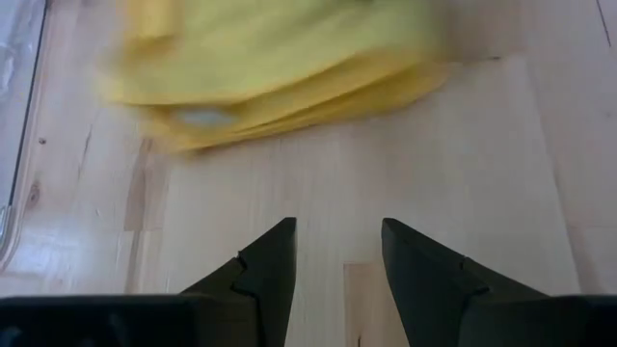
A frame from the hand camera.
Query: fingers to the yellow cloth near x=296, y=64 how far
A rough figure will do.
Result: 9 centimetres
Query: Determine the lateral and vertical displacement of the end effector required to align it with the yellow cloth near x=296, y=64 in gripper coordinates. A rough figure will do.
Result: 2 centimetres left, 5 centimetres up
